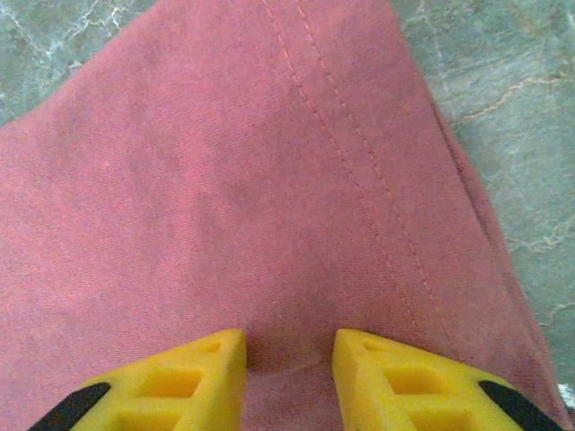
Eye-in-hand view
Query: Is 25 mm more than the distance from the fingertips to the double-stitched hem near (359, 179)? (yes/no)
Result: no
